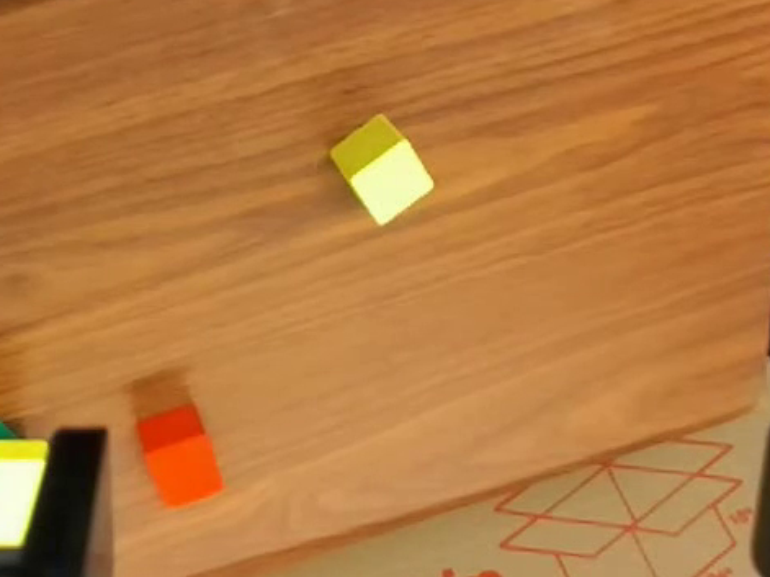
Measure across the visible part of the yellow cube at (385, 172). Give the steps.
Physical size ≈ 4.1 cm
Endpoints: (356, 131), (409, 206)
Size in the image = √((409 − 356)² + (206 − 131)²) = 92 px
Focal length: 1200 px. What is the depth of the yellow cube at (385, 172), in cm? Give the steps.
Depth = focal length × physical size / size in the image = 1200 × 4.1 / 92 = 53.5 cm
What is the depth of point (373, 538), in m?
0.716
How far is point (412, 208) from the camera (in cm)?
57.8
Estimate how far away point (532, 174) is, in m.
0.585
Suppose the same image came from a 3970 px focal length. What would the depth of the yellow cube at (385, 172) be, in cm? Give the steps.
Depth = focal length × physical size / size in the image = 3970 × 4.1 / 92 = 176.9 cm
